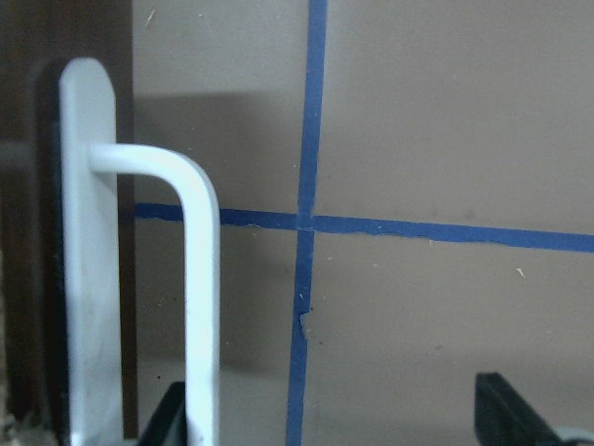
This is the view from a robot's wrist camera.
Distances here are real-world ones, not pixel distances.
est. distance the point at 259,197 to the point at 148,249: 0.08 m
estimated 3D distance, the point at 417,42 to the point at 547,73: 0.07 m
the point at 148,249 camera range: 0.28 m
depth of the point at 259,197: 0.26 m
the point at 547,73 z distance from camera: 0.24 m
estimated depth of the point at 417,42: 0.25 m
